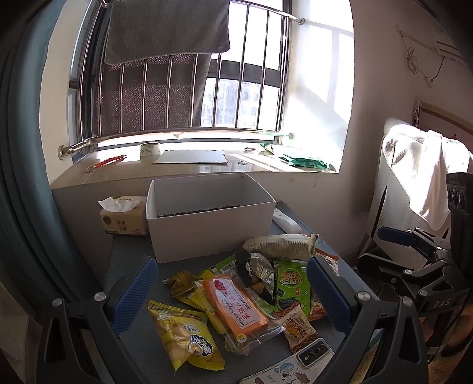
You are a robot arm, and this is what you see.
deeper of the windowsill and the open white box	windowsill
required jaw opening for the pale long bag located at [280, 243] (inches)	2
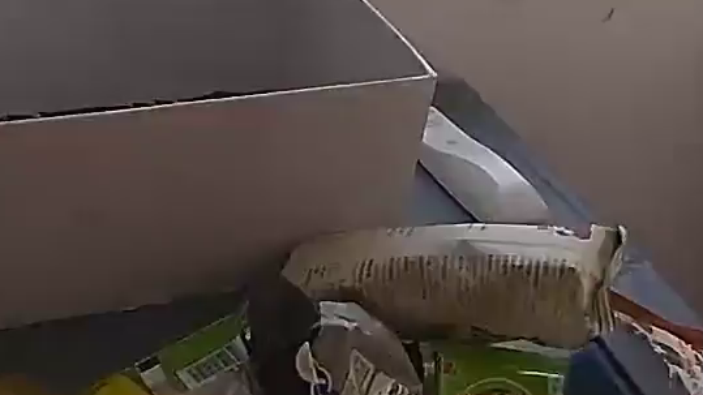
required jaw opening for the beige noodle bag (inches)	2
